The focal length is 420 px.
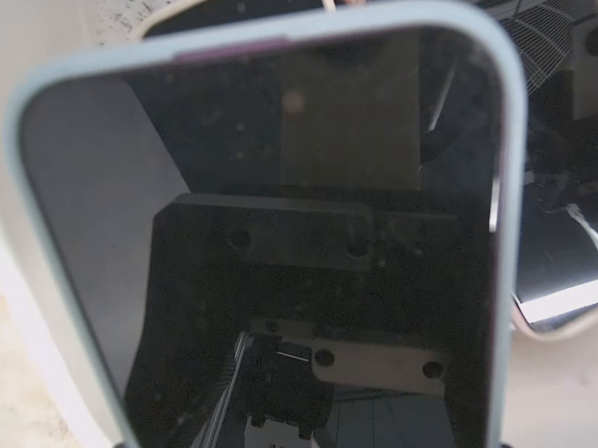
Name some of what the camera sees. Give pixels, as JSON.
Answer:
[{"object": "blue-cased phone", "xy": [269, 212]}]

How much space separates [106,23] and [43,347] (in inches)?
5.12

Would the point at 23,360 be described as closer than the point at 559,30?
No

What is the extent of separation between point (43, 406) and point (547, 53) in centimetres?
29.9

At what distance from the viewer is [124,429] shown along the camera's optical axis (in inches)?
3.30

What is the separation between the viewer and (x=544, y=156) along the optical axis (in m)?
0.157

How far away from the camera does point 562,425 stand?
18.1 cm

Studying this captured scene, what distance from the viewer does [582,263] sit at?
0.168 metres

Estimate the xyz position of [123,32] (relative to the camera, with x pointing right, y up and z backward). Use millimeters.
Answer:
(-79, 81, -186)

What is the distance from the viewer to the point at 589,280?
0.556ft

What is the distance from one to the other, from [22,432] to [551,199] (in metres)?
0.303

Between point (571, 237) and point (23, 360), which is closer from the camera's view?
point (571, 237)

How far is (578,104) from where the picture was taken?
0.493 feet

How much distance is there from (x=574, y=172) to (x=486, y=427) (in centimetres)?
12.0

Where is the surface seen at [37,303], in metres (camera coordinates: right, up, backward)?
(-0.089, -0.025, -0.142)

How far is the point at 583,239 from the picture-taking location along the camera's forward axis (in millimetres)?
165

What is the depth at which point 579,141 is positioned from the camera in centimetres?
15.4
